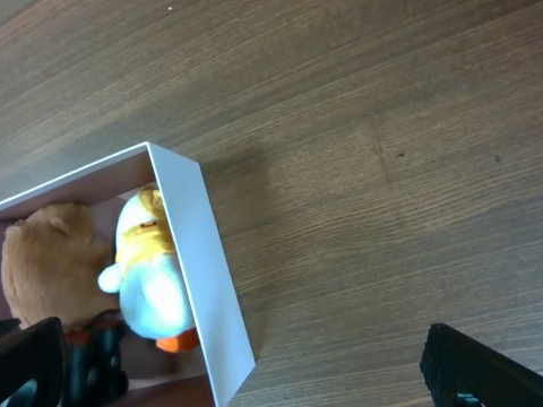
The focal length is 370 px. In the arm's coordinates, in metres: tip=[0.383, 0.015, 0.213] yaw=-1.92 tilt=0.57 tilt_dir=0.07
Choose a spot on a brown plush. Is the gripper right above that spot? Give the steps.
Brown plush: at (57, 258)
Where the gripper would land: (318, 265)
Gap right in the image ≈ -0.200 m
Gap up in the image ≈ 0.006 m
Image right, in the arm's axes = (cos(yaw), sin(yaw)) = (cos(-1.92), sin(-1.92)) = (-0.342, -0.940)
Image up, in the arm's axes = (-sin(yaw), cos(yaw)) = (0.940, -0.342)
Move = gap right × image right + gap up × image up = -0.200 × (-0.342, -0.940) + 0.006 × (0.940, -0.342) = (0.074, 0.186) m
Goal = tip + move = (0.383, 0.015) + (0.074, 0.186) = (0.457, 0.201) m
Length of the move = √(0.074² + 0.186²) = 0.200 m
Lined up (within 0.02 m)? 0.200 ≥ 0.02, so no
